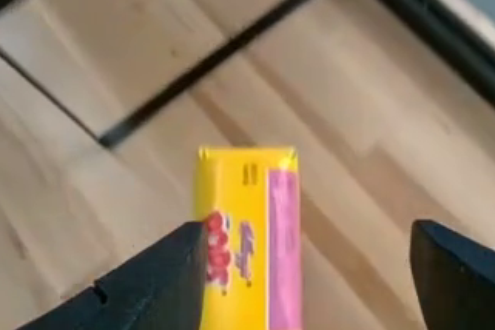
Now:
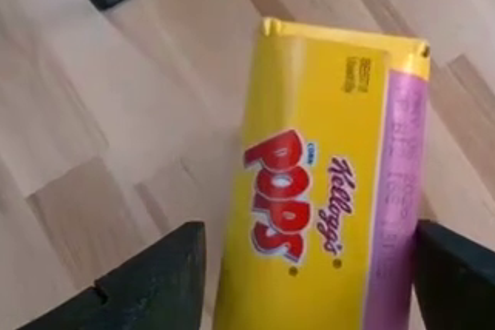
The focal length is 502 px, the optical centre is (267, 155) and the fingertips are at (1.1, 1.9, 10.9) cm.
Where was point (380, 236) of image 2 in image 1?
[274, 264]
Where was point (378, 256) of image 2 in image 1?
[274, 277]
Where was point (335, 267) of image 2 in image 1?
[248, 286]
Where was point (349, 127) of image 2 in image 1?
[248, 204]
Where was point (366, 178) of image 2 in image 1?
[261, 231]
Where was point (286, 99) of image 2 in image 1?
[212, 193]
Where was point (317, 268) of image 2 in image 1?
[237, 288]
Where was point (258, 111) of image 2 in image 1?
[198, 202]
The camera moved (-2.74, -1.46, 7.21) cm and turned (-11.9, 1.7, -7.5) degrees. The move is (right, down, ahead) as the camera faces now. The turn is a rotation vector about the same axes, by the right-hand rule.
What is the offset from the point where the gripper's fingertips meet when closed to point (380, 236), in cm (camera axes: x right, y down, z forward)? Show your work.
Match in image 1: (274, 264)
Lens distortion: small
With the camera's turn undone = (274, 264) rotated by (11.9, -1.7, 7.5) degrees = (252, 157)
Shift in x = 252 − 380 = -128 px
Pixels from centre = 252 − 267 = -15 px
Depth = (focal length × move right − pixels from centre × move ahead) / shift = (502 × (-2.74) − (-15) × 7.21) / (-128) = (-1375.48 − (-108.15)) / (-128) = -1267.33 / (-128) = 9.9 cm
Right of the camera = (x − centre x) × depth / focal length = (380 − 267) × 9.9 / 502 = 2.2 cm
Down from the camera = (y − centre y) × depth / focal length = (236 − 155) × 9.9 / 502 = 1.6 cm
From the fingertips = (right, down, depth) − fingertips = (2.2, 1.6, 9.9) − (1.1, 1.9, 10.9) = (1.1, -0.3, -1.0) cm
Between the fingers? yes
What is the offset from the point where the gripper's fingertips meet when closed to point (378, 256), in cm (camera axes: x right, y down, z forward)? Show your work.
Match in image 1: (274, 277)
Lens distortion: small
With the camera's turn undone = (274, 277) rotated by (11.9, -1.7, 7.5) degrees = (250, 170)
Shift in x = 250 − 378 = -128 px
Pixels from centre = 250 − 267 = -17 px
Depth = (focal length × move right − pixels from centre × move ahead) / shift = (502 × (-2.74) − (-17) × 7.21) / (-128) = (-1375.48 − (-122.57)) / (-128) = -1252.91 / (-128) = 9.8 cm
Right of the camera = (x − centre x) × depth / focal length = (378 − 267) × 9.8 / 502 = 2.2 cm
Down from the camera = (y − centre y) × depth / focal length = (256 − 155) × 9.8 / 502 = 2.0 cm
From the fingertips = (right, down, depth) − fingertips = (2.2, 2.0, 9.8) − (1.1, 1.9, 10.9) = (1.1, 0.1, -1.1) cm
Between the fingers? yes
